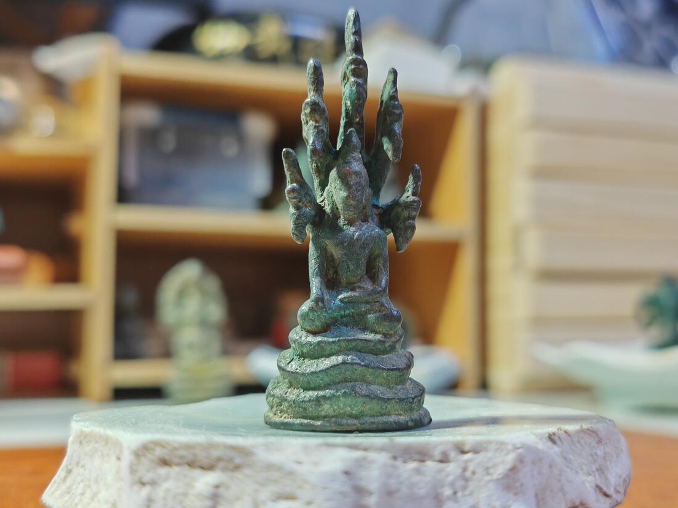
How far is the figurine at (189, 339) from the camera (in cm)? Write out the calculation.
Endpoints: (184, 259), (205, 399)
True size ~ 5.5 cm
Apparent size = sqrt((205 - 184)**2 + (399 - 259)**2) = 142 px
Focal length ~ 860 px
Distance from the camera = focal length * true size / apparent size = 860 * 5.5 / 142 = 33.3 cm
